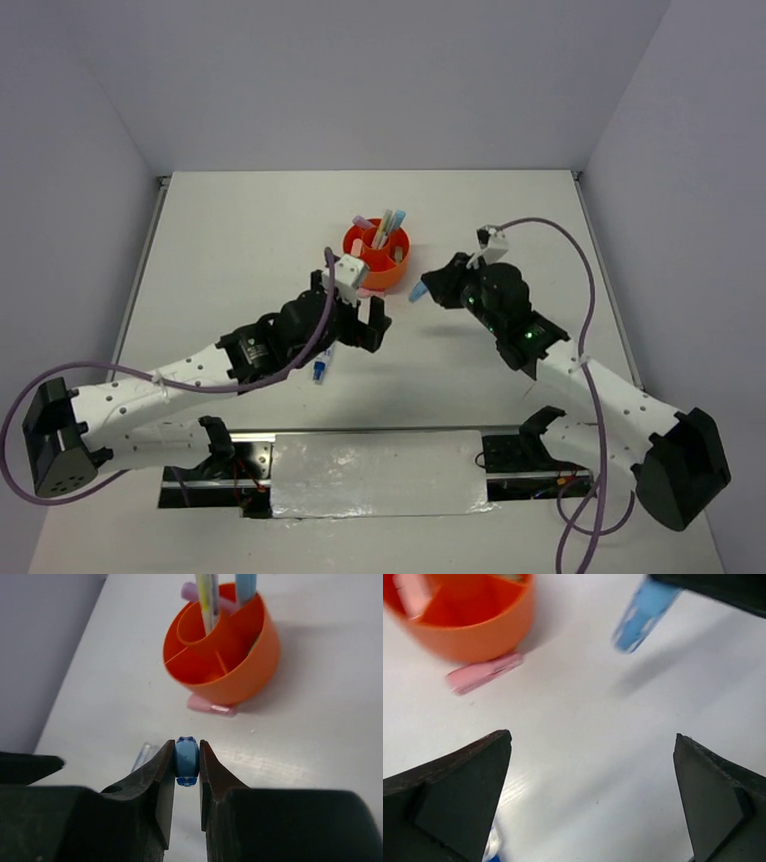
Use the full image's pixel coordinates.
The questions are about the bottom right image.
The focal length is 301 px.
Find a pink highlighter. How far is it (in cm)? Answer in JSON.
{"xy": [484, 671], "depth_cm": 33.8}
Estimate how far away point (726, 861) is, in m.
0.085
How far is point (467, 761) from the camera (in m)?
0.103
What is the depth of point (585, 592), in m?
0.406
